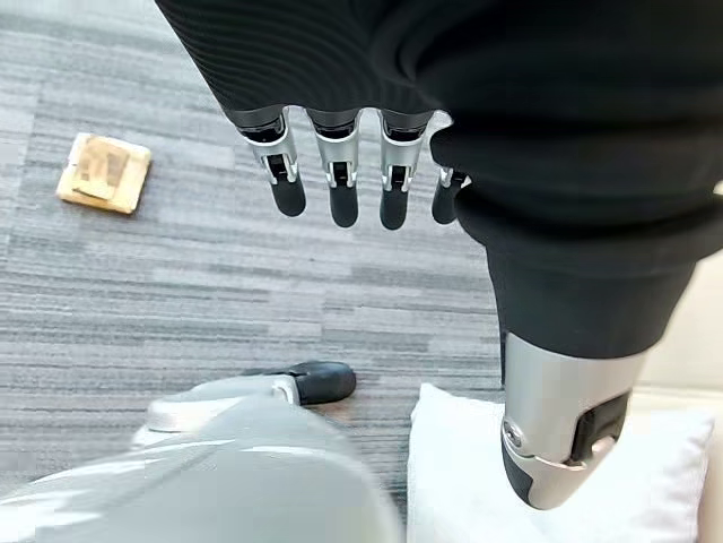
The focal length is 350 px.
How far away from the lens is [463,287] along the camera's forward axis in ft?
2.20

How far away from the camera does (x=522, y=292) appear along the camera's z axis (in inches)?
2.53

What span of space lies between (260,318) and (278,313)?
0.03 meters

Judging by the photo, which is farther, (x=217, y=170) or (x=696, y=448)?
(x=217, y=170)

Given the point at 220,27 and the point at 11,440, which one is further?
the point at 11,440

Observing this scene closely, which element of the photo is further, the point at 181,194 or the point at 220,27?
the point at 181,194

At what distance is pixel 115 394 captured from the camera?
1.711 feet

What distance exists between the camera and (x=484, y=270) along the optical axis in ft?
2.24

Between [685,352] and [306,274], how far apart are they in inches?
20.24

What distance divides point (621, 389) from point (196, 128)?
2.315ft

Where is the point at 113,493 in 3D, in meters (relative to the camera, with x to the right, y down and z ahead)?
(-0.131, 0.103, 0.179)

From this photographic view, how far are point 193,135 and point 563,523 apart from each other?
75.1 centimetres

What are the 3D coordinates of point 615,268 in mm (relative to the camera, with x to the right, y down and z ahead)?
(36, -3, 52)

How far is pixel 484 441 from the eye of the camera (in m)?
0.47

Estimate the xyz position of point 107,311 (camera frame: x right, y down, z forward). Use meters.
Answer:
(-0.398, 0.031, 0.535)

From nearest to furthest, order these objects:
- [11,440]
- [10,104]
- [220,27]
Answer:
[220,27], [11,440], [10,104]

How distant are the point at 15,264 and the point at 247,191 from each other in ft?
1.15

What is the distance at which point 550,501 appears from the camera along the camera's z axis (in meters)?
0.09

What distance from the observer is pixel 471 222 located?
6.5 centimetres

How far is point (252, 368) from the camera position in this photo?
57.0 cm

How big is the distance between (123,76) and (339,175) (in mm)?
653

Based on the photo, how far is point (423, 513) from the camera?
0.52 m

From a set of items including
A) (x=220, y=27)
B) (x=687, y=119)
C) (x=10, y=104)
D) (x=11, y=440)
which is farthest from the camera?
(x=10, y=104)
